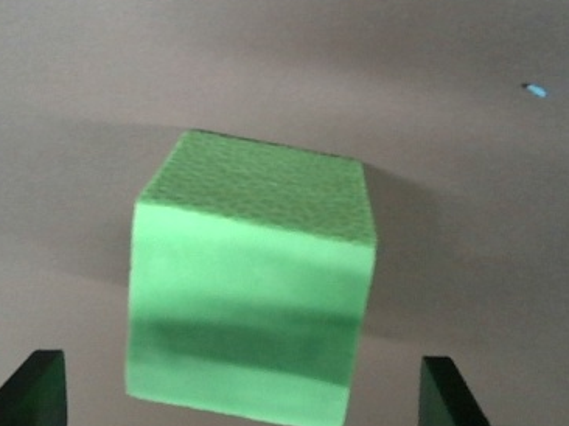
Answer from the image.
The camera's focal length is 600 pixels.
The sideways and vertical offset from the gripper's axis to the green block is 0.4 centimetres right and 4.3 centimetres up.
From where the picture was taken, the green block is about 14.8 centimetres away.
